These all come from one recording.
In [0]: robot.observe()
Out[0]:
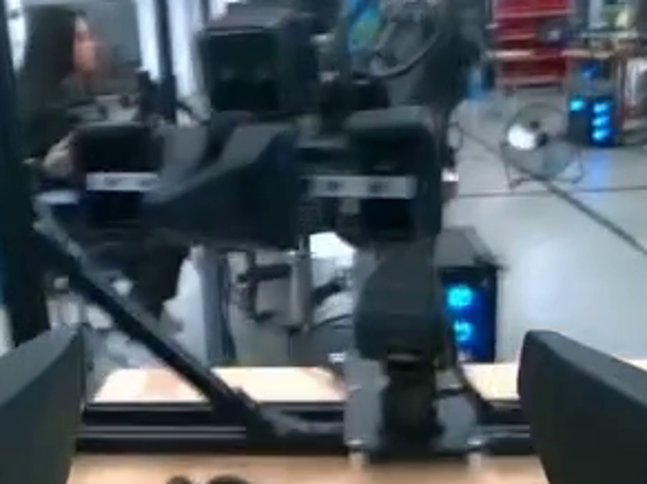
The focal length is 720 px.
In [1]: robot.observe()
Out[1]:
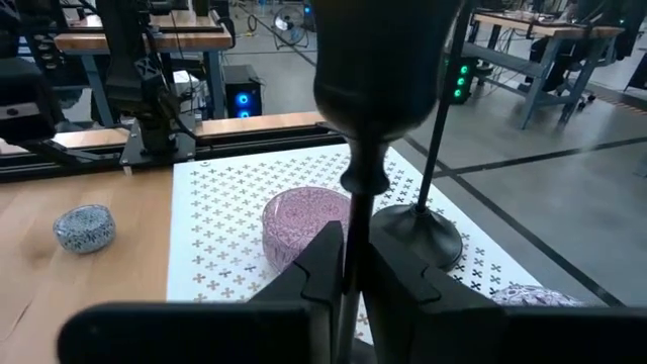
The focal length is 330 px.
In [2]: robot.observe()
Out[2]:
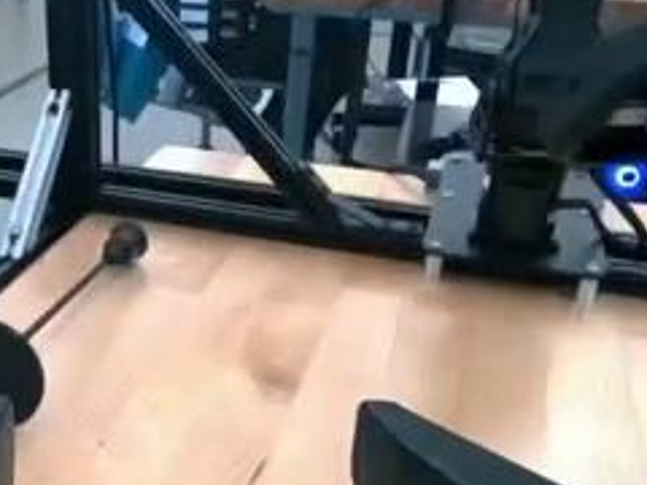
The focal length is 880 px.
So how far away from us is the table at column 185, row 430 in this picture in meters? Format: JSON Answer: {"value_m": 0.49}
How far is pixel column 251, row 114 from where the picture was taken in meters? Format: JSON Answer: {"value_m": 0.70}
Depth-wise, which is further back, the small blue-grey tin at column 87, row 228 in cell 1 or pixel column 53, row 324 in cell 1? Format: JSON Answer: {"value": "small blue-grey tin at column 87, row 228 in cell 1"}
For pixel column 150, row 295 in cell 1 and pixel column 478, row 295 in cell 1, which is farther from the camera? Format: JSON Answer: {"value": "pixel column 150, row 295 in cell 1"}
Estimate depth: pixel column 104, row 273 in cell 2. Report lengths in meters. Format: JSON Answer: {"value_m": 0.65}
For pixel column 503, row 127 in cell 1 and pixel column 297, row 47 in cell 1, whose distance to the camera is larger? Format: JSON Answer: {"value": "pixel column 297, row 47 in cell 1"}
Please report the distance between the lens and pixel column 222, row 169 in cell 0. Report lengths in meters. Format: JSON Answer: {"value_m": 0.30}
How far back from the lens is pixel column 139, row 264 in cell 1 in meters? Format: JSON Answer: {"value_m": 0.40}
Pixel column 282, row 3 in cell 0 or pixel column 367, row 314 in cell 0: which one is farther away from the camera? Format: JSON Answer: {"value": "pixel column 367, row 314 in cell 0"}
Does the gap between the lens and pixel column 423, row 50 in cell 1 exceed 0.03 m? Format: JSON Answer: {"value": true}
